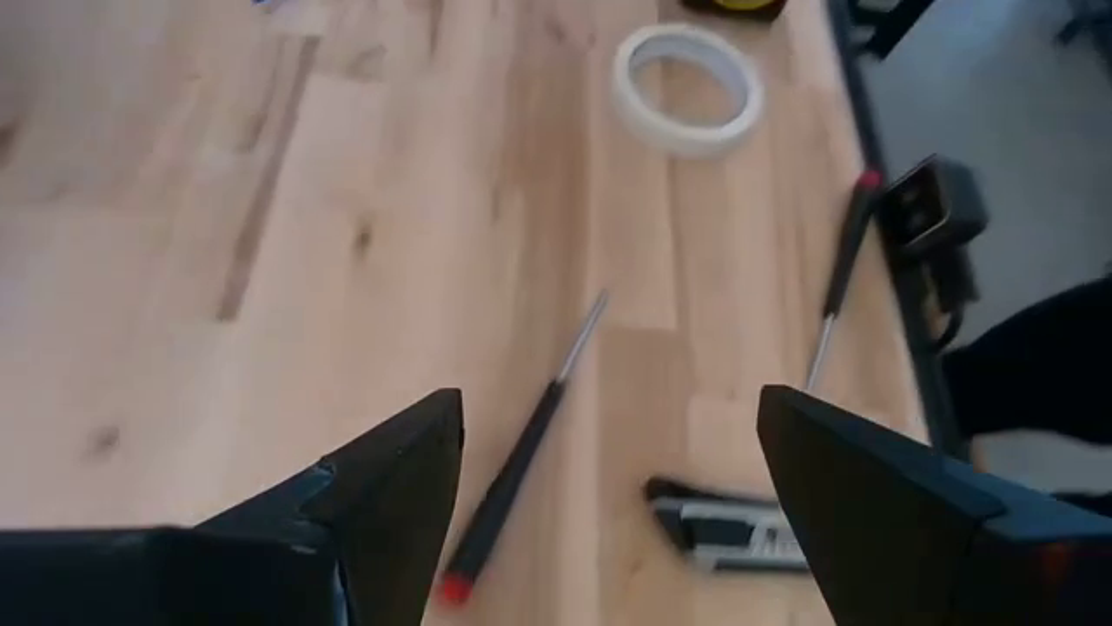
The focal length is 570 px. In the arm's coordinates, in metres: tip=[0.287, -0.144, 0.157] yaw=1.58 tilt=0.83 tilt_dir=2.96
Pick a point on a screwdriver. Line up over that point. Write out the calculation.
Screwdriver: pixel (520, 470)
Spot straight below the gripper: (512, 519)
Offset right in the picture ≈ 0.002 m
Offset up in the picture ≈ 0.021 m
Picture right, in the arm's axes = (cos(yaw), sin(yaw)) = (cos(1.58), sin(1.58)) = (-0.009, 1.000)
Picture up, in the arm's axes = (-sin(yaw), cos(yaw)) = (-1.000, -0.009)
Move = offset right × picture right + offset up × picture up = 0.002 × (-0.009, 1.000) + 0.021 × (-1.000, -0.009) = (-0.021, 0.002) m
New position = tip + move = (0.287, -0.144) + (-0.021, 0.002) = (0.266, -0.142) m
Length of the move = √((-0.021)² + 0.002²) = 0.021 m
Lined up already (within 0.02 m)? 0.021 ≥ 0.02, so no
